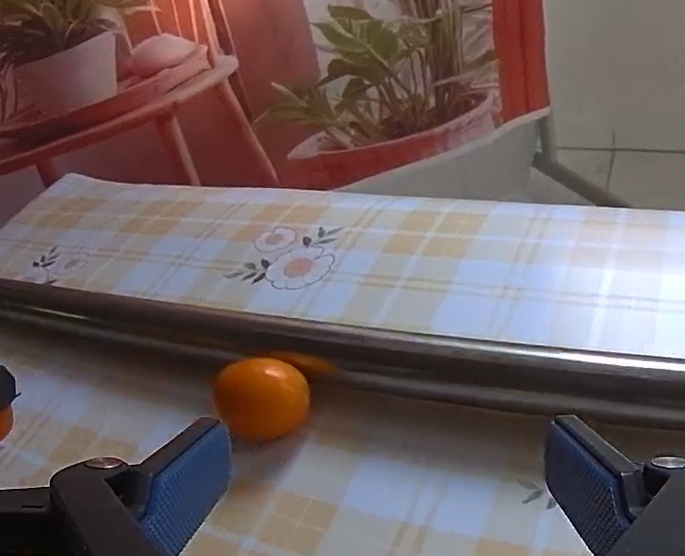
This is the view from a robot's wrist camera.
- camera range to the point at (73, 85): 33 inches
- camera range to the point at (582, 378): 10 inches
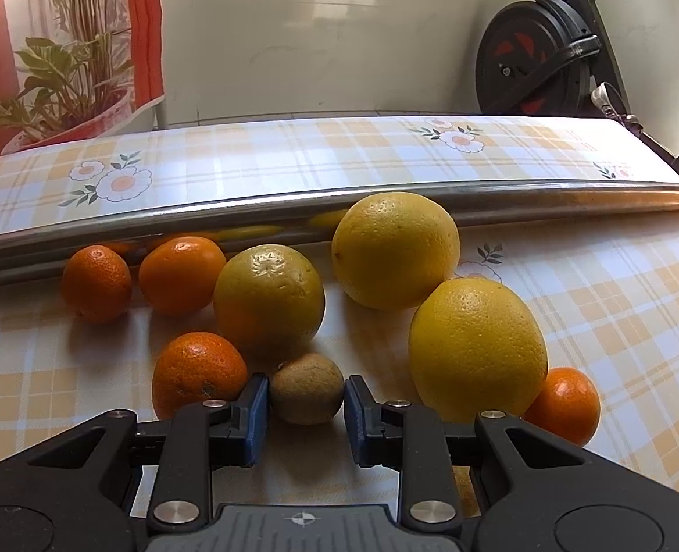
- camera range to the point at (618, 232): 11 inches
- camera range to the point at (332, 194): 9 inches
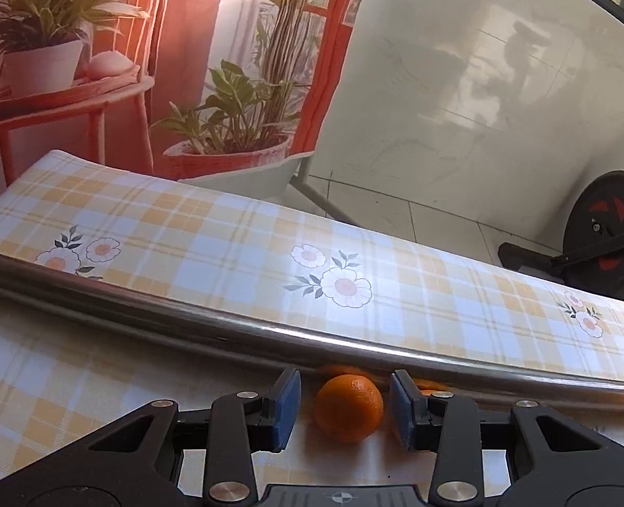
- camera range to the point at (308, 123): 40 inches
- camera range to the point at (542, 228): 55 inches
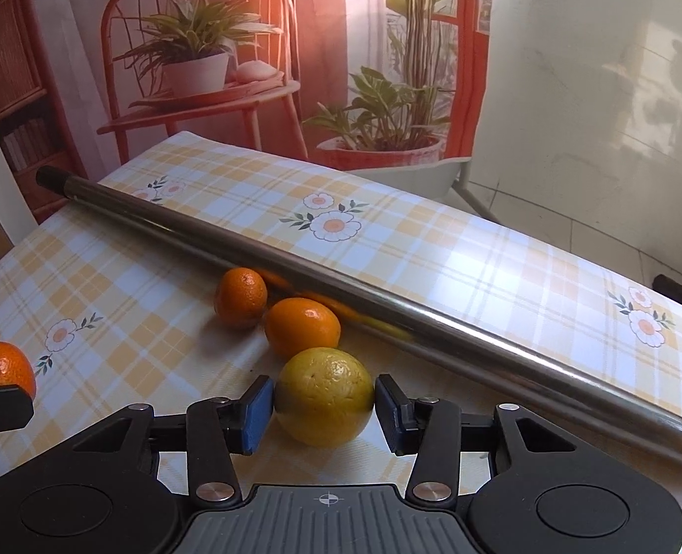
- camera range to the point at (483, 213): 43 inches
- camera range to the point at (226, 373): 8 inches
